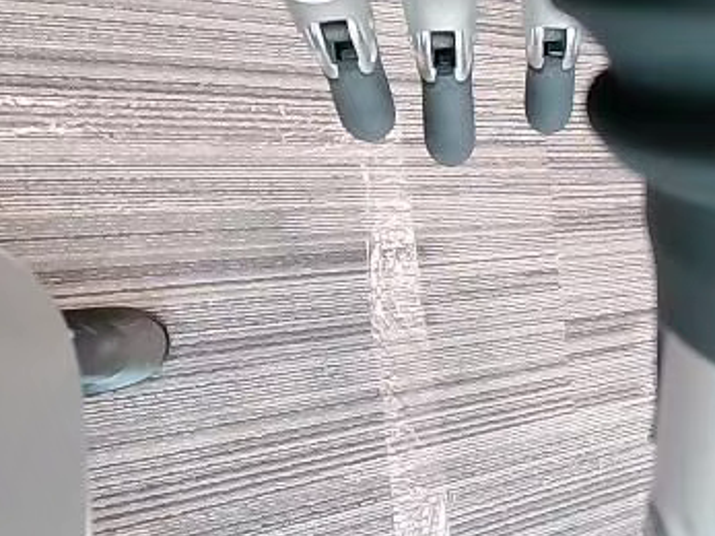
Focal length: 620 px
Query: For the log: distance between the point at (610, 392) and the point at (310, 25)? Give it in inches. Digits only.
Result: 23.7
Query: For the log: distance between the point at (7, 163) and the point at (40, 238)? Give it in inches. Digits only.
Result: 2.3
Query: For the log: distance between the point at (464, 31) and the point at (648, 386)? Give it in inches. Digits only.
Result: 24.4
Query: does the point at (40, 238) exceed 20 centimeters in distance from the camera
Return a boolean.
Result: true
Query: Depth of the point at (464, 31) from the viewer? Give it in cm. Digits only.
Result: 13.4
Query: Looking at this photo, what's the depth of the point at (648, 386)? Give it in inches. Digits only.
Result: 25.4
